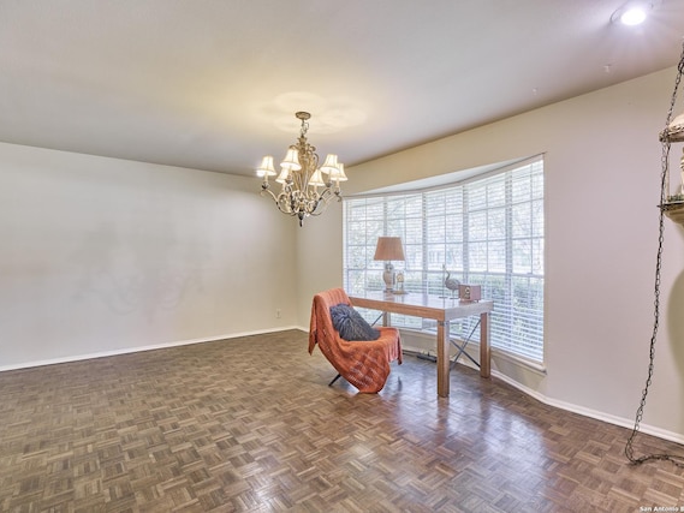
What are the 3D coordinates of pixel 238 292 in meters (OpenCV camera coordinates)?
(-1.63, 0.57, 5.75)

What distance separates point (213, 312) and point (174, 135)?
2.71 meters

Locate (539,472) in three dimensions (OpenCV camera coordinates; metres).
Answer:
(1.15, 1.26, 2.01)

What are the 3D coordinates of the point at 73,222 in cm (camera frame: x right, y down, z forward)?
(-331, -42, 458)

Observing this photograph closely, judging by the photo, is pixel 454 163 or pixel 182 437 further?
pixel 454 163

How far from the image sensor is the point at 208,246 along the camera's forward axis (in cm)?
549

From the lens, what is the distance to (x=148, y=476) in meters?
2.12

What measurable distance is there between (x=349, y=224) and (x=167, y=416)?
3357mm

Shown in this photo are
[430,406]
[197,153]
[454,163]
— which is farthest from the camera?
[197,153]

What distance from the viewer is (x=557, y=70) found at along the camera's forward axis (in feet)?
7.82

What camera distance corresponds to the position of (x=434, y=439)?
2.44 meters

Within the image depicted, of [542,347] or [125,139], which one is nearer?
[542,347]

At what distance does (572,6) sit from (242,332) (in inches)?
215

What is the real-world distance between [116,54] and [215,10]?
909 mm

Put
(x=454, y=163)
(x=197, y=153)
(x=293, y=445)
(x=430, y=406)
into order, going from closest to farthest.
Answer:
(x=293, y=445) < (x=430, y=406) < (x=454, y=163) < (x=197, y=153)

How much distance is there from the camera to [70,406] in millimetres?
3164

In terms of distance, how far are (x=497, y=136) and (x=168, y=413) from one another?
379cm

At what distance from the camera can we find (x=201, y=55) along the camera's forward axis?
2.33 metres

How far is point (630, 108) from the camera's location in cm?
250

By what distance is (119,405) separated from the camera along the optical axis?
316 cm

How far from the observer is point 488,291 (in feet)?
12.3

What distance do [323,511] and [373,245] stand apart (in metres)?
3.67

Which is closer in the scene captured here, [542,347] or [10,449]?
[10,449]
